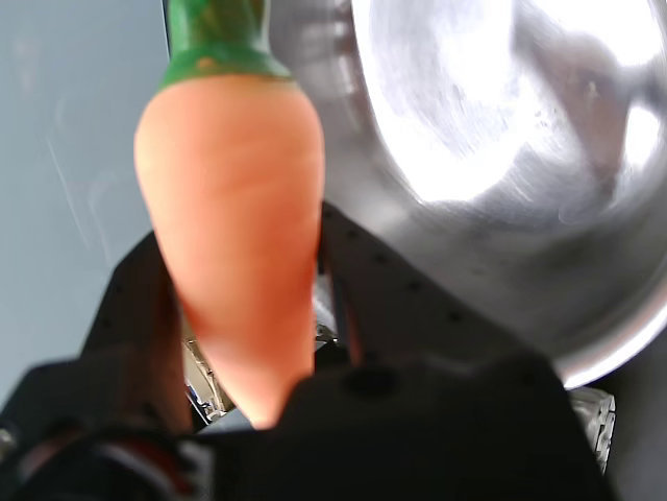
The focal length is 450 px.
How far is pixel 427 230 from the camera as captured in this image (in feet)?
0.741

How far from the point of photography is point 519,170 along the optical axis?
0.642ft

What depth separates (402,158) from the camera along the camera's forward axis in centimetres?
23.3

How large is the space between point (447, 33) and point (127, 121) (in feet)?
1.022

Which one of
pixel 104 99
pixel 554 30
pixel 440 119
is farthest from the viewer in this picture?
pixel 104 99

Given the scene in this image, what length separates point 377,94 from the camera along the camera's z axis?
22.7 cm

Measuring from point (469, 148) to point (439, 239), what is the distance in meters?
0.049

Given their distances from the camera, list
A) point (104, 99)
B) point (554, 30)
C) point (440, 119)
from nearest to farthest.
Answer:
point (554, 30) → point (440, 119) → point (104, 99)

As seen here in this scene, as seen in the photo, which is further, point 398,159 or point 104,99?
point 104,99

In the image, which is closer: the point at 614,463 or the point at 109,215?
the point at 614,463

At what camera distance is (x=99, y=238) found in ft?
1.379

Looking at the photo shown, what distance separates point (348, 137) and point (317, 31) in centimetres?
6.1

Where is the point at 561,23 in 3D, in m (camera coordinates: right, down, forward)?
(0.102, -0.098, 0.147)

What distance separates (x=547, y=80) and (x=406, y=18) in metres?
0.077

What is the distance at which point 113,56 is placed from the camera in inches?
13.07

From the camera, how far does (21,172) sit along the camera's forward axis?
1.098 ft

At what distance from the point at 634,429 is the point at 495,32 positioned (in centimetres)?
23.9

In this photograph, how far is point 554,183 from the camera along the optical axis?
0.184 metres

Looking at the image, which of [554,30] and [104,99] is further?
[104,99]

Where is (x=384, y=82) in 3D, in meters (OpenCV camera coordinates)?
(0.032, -0.090, 0.222)

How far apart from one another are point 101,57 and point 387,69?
0.869 ft

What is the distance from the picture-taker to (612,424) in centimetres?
20.8

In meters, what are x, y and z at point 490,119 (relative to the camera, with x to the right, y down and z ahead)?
(0.080, -0.064, 0.195)
